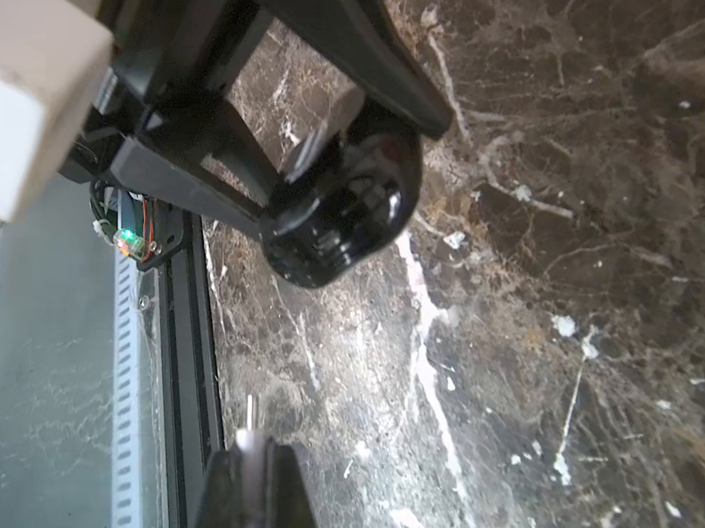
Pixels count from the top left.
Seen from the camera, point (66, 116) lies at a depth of 7.0 centimeters.
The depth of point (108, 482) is 34.7 centimeters.
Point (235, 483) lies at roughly 8.1 centimeters from the camera.
